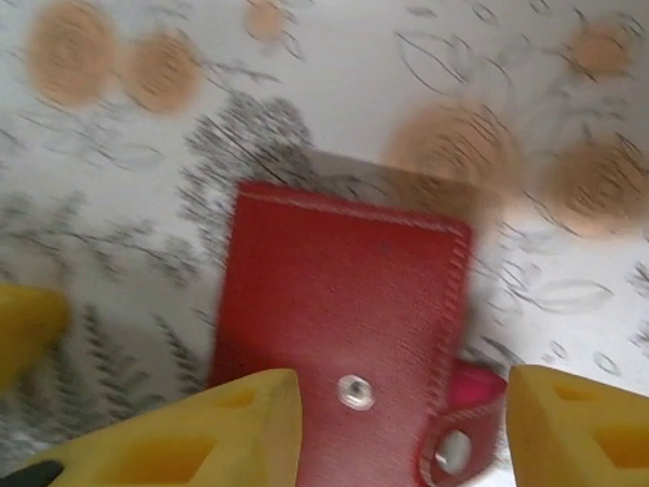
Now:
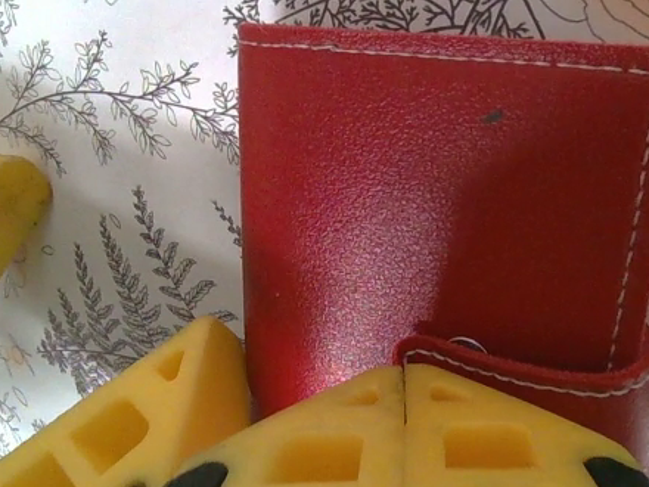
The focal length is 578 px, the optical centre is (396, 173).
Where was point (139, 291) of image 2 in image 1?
[77, 384]
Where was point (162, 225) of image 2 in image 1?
[110, 332]
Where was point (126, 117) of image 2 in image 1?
[89, 252]
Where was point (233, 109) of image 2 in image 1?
[178, 253]
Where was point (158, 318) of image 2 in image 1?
[93, 405]
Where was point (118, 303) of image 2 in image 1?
[55, 395]
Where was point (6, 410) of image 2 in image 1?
out of view
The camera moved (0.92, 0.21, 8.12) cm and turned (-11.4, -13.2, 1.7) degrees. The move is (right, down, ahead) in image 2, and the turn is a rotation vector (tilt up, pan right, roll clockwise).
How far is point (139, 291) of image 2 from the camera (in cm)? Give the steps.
Same point in image 1: (77, 384)
Lens distortion: small
With the camera's turn undone = (77, 384) rotated by (11.4, 13.2, -1.7) degrees = (248, 254)
Disparity in x = 248 - 139 = 109 px
Pixels from centre = 248 - 396 = -148 px
Depth = (focal length * move right - pixels from centre * move ahead) / disparity = (578 * 0.92 - (-148) * 8.12) / 109 = (531.76 - (-1201.76)) / 109 = 1733.52 / 109 = 15.9 cm
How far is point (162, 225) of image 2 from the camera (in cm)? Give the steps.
Same point in image 1: (110, 332)
Lens distortion: small
With the camera's turn undone = (110, 332) rotated by (11.4, 13.2, -1.7) degrees = (270, 211)
Disparity in x = 270 - 162 = 108 px
Pixels from centre = 270 - 396 = -126 px
Depth = (focal length * move right - pixels from centre * move ahead) / disparity = (578 * 0.92 - (-126) * 8.12) / 108 = (531.76 - (-1023.12)) / 108 = 1554.88 / 108 = 14.4 cm
